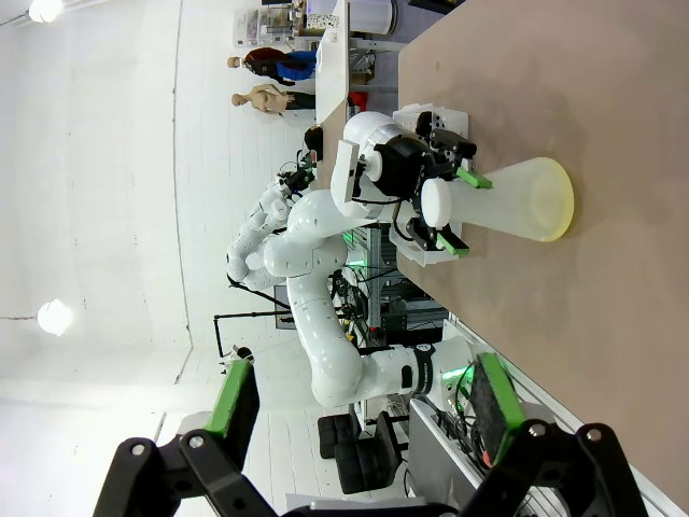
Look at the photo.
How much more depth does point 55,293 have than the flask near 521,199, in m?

Around 4.13 metres.

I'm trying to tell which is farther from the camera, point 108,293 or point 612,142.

Point 108,293.

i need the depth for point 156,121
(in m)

Around 4.36 metres.

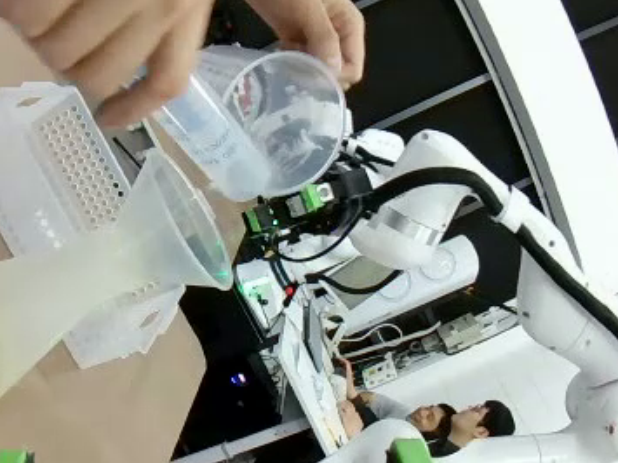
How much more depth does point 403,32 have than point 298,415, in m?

Around 2.30 metres.

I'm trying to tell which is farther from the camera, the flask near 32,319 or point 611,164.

Point 611,164.

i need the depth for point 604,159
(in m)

Around 4.45 metres.

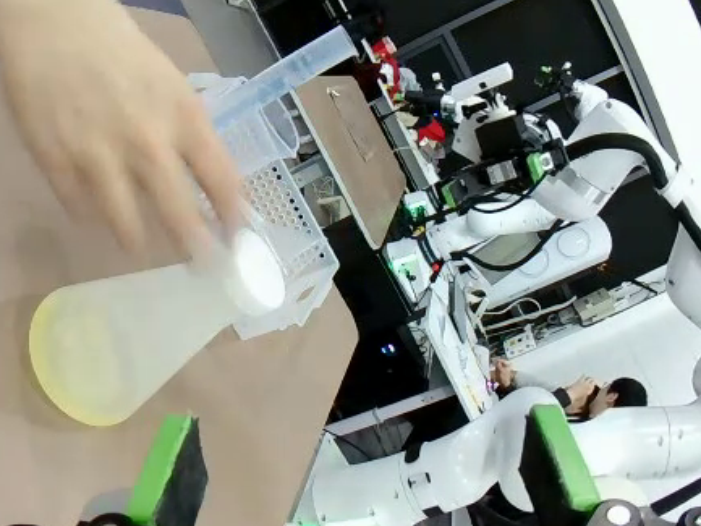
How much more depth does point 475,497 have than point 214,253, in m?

Around 0.47 metres.

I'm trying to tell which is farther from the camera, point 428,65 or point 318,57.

Point 428,65.

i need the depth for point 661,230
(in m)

Around 4.39 metres.

